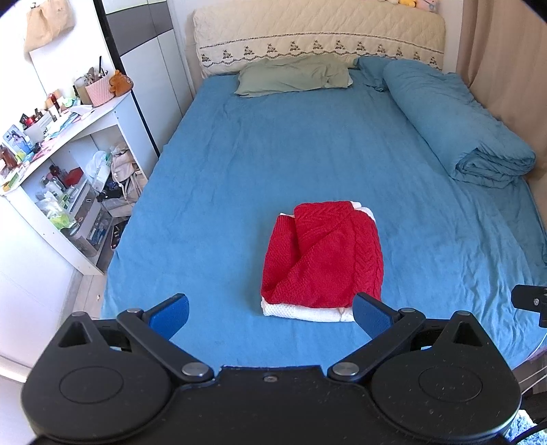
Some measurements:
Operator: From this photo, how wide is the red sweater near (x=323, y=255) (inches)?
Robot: Roughly 10.9 in.
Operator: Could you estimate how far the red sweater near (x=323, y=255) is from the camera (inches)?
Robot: Roughly 21.9 in.
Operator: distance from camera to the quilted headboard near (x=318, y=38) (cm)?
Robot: Roughly 126.8 cm.
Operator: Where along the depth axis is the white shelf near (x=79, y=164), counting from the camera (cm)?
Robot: Roughly 105.2 cm.
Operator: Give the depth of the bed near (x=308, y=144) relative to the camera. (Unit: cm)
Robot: Roughly 93.5 cm.
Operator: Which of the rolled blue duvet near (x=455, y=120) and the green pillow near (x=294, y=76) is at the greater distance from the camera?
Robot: The green pillow.
